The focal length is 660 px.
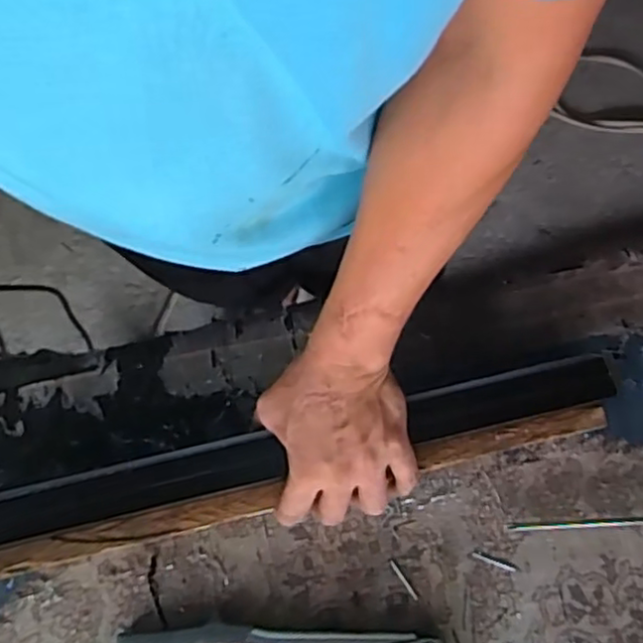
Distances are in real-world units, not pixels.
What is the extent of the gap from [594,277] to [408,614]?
315 mm

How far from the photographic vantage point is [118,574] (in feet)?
1.814

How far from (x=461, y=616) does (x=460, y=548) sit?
4.9 centimetres

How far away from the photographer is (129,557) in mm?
555

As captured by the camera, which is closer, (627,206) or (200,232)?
(200,232)

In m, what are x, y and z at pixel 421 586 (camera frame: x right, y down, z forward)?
(0.080, 0.206, 0.529)

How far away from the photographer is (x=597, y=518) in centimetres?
52.3

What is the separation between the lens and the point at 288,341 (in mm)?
576

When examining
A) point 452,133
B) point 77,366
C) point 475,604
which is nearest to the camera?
point 452,133

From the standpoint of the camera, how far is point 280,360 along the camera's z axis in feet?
1.876

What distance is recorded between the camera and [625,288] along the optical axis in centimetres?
55.7

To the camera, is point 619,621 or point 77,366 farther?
point 77,366

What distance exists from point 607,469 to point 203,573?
332 millimetres

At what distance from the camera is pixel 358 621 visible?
52.8 cm

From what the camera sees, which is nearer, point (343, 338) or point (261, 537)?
point (343, 338)

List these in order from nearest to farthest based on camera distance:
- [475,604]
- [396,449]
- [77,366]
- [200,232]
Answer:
[200,232] → [396,449] → [475,604] → [77,366]

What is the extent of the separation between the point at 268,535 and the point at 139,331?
0.888m

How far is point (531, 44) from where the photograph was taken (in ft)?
0.887

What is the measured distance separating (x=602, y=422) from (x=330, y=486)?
21.3 cm

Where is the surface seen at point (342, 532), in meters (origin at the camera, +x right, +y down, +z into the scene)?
(0.019, 0.166, 0.544)

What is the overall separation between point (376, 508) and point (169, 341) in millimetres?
227

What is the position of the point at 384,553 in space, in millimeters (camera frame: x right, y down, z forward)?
(52, 182, 538)

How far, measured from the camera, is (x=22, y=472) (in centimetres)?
57.0
